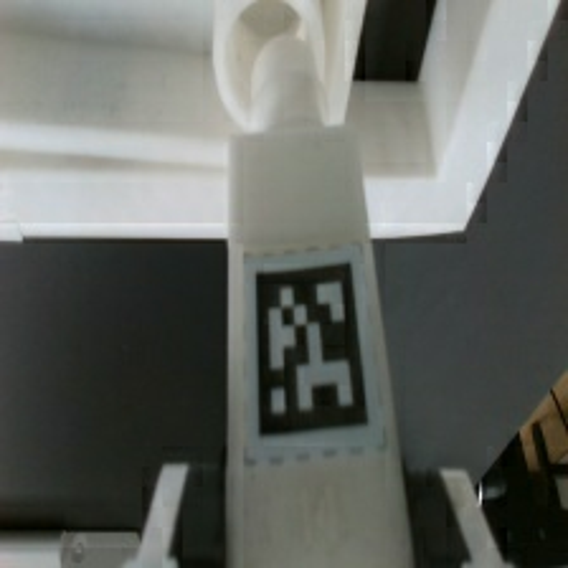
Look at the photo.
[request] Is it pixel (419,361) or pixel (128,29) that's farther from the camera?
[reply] pixel (419,361)
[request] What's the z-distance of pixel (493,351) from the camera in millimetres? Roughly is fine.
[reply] ~280 millimetres
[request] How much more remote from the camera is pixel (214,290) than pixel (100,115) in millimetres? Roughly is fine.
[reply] ~95 millimetres
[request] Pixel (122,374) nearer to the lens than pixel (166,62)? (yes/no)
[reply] no
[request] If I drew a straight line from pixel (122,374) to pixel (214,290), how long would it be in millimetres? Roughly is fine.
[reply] ~83 millimetres
